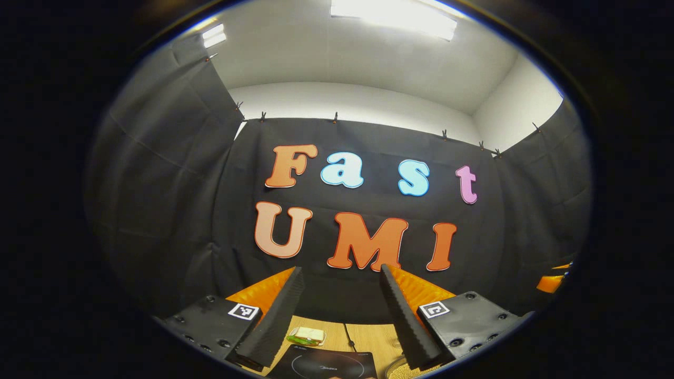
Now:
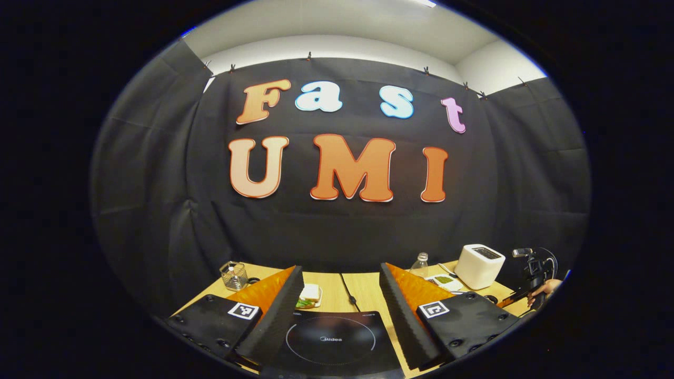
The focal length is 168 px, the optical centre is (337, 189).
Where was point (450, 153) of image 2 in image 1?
[459, 226]
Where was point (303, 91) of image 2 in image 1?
[328, 162]
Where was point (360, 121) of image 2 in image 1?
[378, 199]
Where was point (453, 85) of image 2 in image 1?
[469, 148]
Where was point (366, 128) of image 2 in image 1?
[383, 206]
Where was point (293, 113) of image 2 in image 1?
[318, 185]
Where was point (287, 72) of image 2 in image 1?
[314, 134]
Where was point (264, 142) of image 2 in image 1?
[290, 211]
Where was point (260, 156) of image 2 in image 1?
[285, 223]
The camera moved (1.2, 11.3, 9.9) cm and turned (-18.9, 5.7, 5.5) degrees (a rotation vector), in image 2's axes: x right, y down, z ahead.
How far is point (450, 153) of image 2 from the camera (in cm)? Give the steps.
Match in image 1: (459, 226)
Lens distortion: too large to triangulate
Depth by eye ≈ 67.9 cm
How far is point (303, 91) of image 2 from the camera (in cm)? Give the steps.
Match in image 1: (328, 162)
Lens distortion: too large to triangulate
Depth by eye ≈ 66.4 cm
